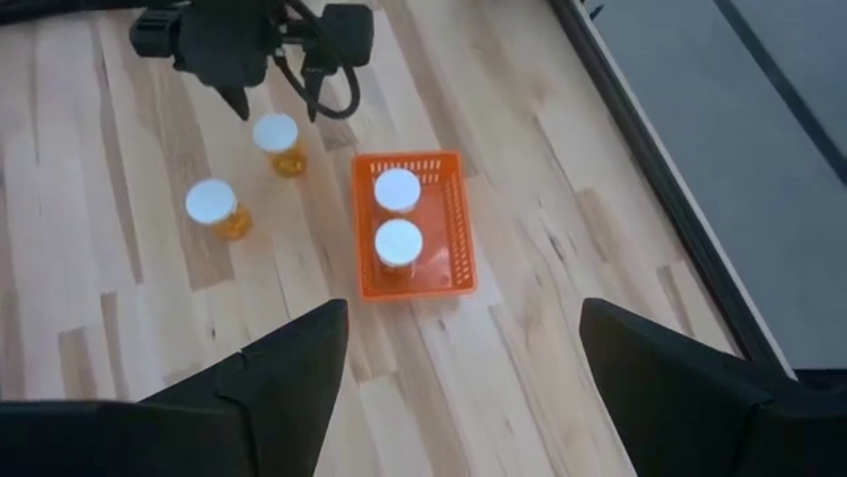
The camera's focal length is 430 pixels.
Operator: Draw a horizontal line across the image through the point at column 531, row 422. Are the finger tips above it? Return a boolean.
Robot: True
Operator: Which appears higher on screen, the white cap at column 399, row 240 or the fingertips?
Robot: The white cap at column 399, row 240
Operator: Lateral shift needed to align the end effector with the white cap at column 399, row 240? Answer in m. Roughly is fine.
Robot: Left by 0.04 metres
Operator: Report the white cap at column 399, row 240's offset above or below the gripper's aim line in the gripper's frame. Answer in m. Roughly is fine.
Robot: Down by 0.09 metres
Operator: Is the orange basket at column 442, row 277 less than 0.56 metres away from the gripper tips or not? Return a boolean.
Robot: True
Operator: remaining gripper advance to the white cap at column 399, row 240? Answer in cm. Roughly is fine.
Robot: About 28 centimetres
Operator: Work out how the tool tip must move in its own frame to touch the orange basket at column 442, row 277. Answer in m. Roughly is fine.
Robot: Right by 0.01 metres; down by 0.15 metres; forward by 0.33 metres
